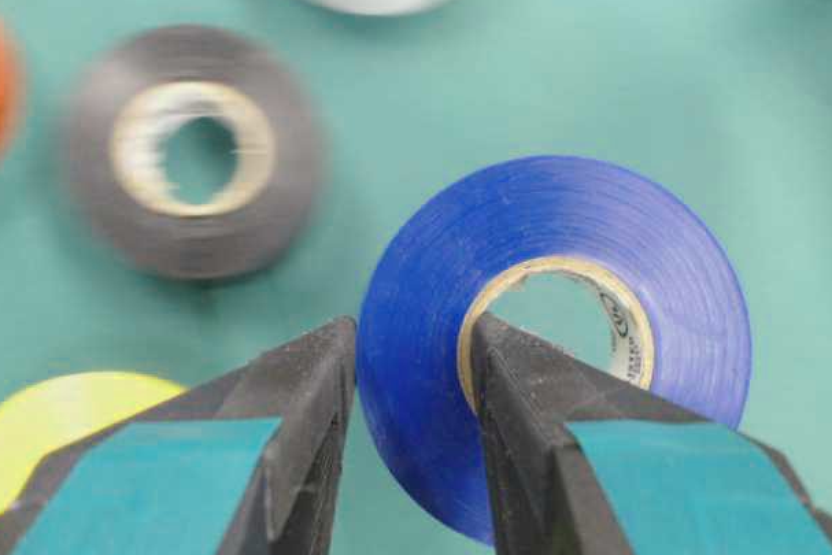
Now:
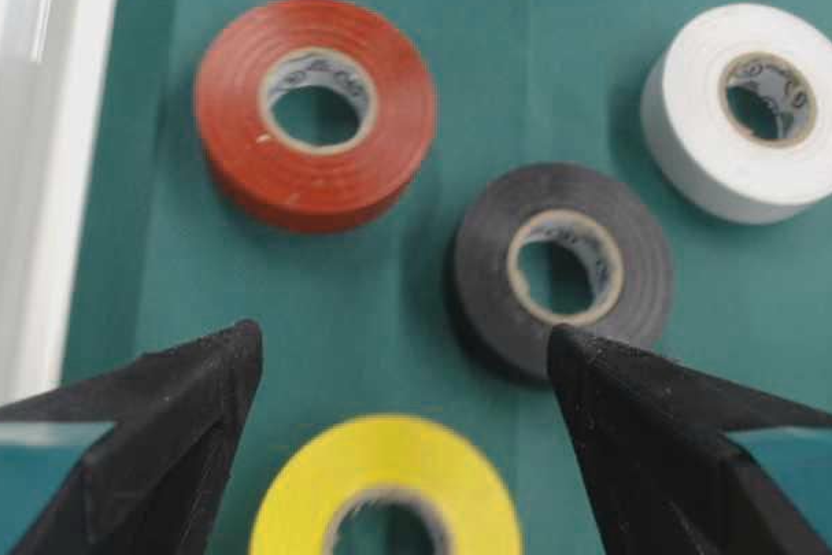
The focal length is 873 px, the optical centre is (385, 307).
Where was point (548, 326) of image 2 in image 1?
[194, 224]
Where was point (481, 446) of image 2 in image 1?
[183, 369]
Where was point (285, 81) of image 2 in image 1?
out of view
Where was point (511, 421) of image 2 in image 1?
[208, 331]
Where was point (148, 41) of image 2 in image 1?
out of view
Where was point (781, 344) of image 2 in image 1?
[489, 141]
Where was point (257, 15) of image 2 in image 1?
out of view
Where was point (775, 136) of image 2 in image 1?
out of view
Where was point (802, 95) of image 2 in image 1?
out of view
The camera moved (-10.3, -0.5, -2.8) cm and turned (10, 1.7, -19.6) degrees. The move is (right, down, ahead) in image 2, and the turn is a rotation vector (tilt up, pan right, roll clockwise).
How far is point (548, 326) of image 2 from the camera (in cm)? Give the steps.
Same point in image 1: (194, 224)
Lens distortion: small
Corrected for the turn = (194, 224) rotated by (-10, -1.7, 19.6) degrees = (182, 310)
Shift in x = 182 - 548 = -366 px
Pixels from centre = 182 - 385 = -203 px
Depth = (focal length * move right - pixels from centre * move ahead) / shift = (873 * (-10.3) - (-203) * (-2.8)) / (-366) = (-8991.9 - 568.4) / (-366) = -9560.3 / (-366) = 26.1 cm
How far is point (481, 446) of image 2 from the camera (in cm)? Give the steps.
Same point in image 1: (183, 369)
Lens distortion: small
Corrected for the turn = (183, 369) rotated by (-10, -1.7, 19.6) degrees = (116, 445)
Shift in x = 116 - 481 = -365 px
Pixels from centre = 116 - 385 = -269 px
Depth = (focal length * move right - pixels from centre * move ahead) / shift = (873 * (-10.3) - (-269) * (-2.8)) / (-365) = (-8991.9 - 753.2) / (-365) = -9745.1 / (-365) = 26.7 cm
